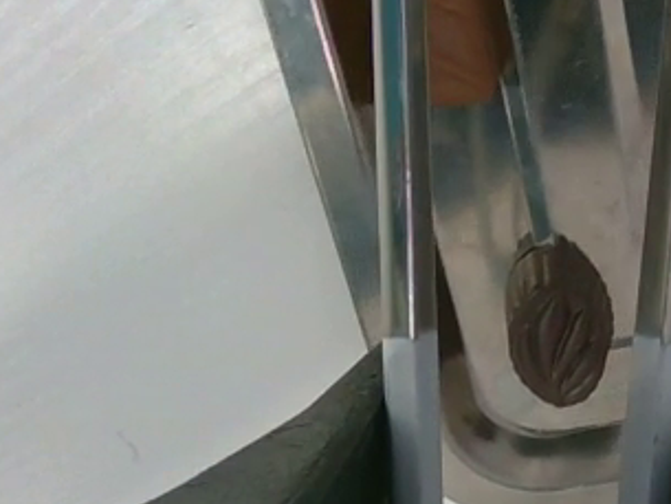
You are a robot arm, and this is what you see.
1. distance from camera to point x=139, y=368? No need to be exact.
Approximately 24cm.
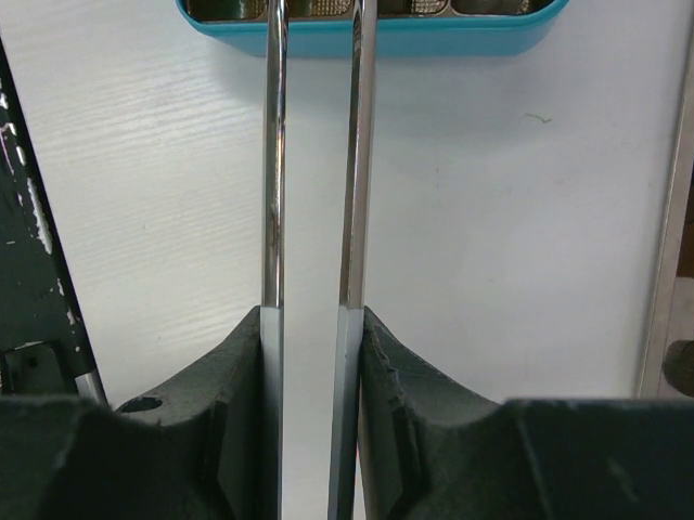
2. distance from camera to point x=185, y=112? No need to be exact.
Approximately 28cm.
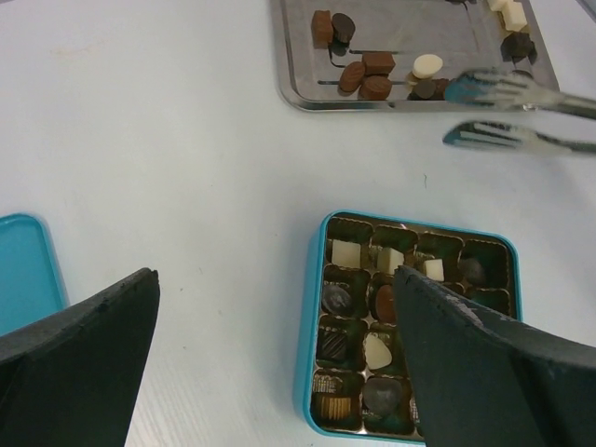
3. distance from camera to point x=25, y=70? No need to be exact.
Approximately 41cm.
